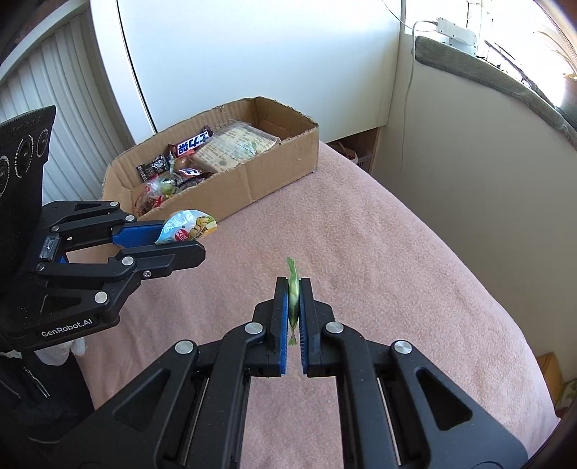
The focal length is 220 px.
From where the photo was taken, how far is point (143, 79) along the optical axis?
0.761ft

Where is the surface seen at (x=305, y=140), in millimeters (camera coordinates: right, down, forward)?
(18, -94, 228)

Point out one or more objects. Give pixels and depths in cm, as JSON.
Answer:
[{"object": "green wrapped candy", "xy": [292, 288], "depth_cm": 11.2}]

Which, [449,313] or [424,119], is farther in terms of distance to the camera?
[424,119]

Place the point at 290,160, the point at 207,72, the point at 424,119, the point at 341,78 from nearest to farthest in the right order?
the point at 290,160 → the point at 207,72 → the point at 341,78 → the point at 424,119

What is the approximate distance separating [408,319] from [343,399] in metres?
0.141

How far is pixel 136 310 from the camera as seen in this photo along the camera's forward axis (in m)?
0.171

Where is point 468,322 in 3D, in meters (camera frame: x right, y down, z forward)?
(0.169, 0.090, 0.144)

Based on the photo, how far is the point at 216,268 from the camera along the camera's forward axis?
201 millimetres

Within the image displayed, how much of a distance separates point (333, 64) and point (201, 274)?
1.566 ft

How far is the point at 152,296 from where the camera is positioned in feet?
0.597

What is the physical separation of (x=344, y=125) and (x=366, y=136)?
19.6 centimetres

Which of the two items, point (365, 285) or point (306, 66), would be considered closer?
point (365, 285)

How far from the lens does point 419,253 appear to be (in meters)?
0.195

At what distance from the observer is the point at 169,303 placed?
0.177 metres

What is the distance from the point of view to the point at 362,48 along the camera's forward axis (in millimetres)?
376

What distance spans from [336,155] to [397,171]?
0.457 m

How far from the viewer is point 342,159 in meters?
0.287
